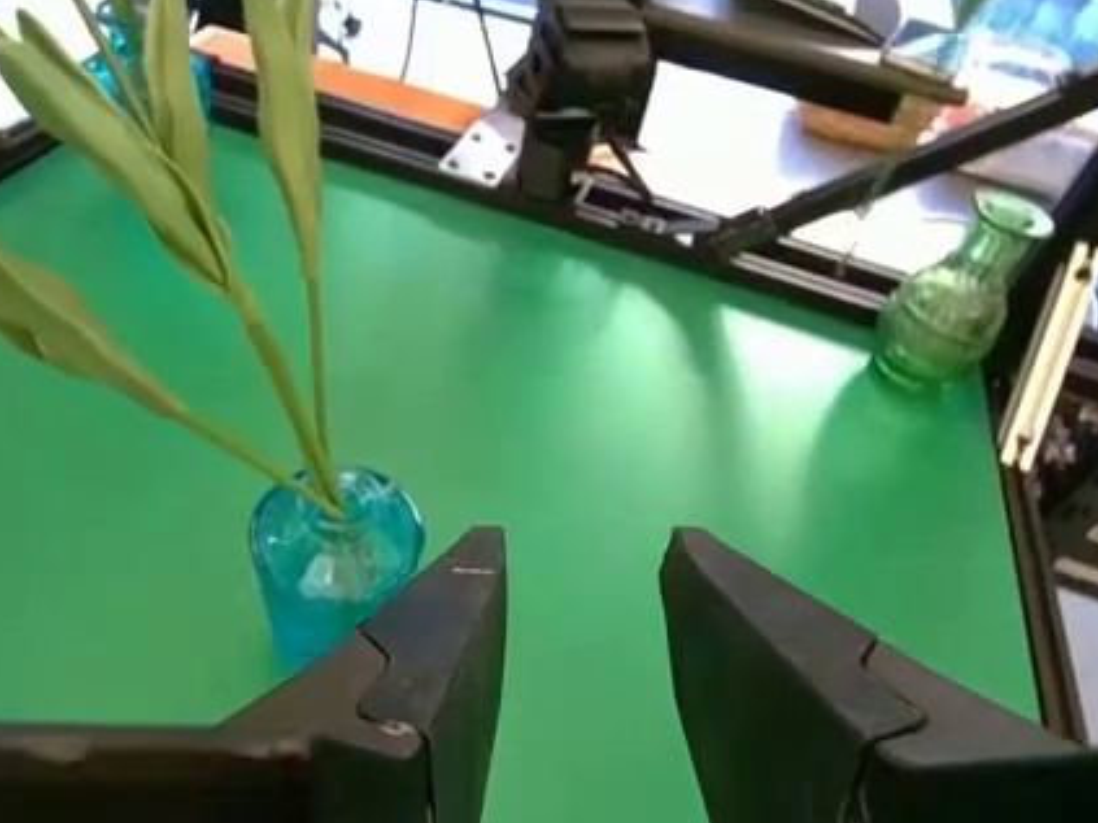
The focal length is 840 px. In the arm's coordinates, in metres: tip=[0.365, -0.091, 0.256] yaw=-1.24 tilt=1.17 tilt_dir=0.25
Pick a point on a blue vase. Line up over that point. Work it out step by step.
Blue vase: at (333, 562)
Going straight down, the gripper lands: below the image
Gap right in the image: about -0.039 m
Gap up in the image: about 0.137 m
Image right, in the arm's axes = (cos(yaw), sin(yaw)) = (cos(-1.24), sin(-1.24)) = (0.325, -0.946)
Image up, in the arm's axes = (-sin(yaw), cos(yaw)) = (0.946, 0.325)
Move = gap right * image right + gap up * image up = -0.039 * (0.325, -0.946) + 0.137 * (0.946, 0.325) = (0.117, 0.081) m
Target = tip + move = (0.365, -0.091) + (0.117, 0.081) = (0.482, -0.010) m
Distance to move = sqrt(0.117^2 + 0.081^2) = 0.142 m
Lined up before moving (within 0.02 m)? 0.142 >= 0.02, so no
